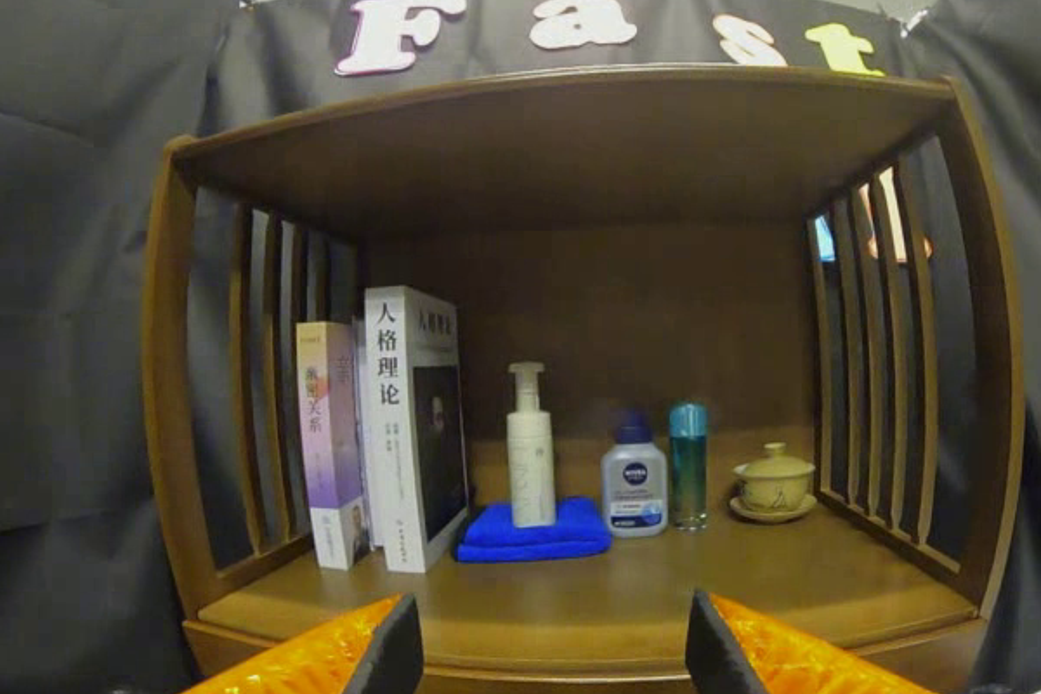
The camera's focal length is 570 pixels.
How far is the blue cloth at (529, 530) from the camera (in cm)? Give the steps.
Real span ≈ 12.2 cm
Edge pixels: (464, 536), (602, 525)
Span in the image = √((602 − 464)² + (536 − 525)²) = 138 px
Depth = focal length × real span / span in the image = 570 × 12.2 / 138 = 50.4 cm
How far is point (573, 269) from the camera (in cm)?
63.7
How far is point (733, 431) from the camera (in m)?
0.621
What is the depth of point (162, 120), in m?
0.825
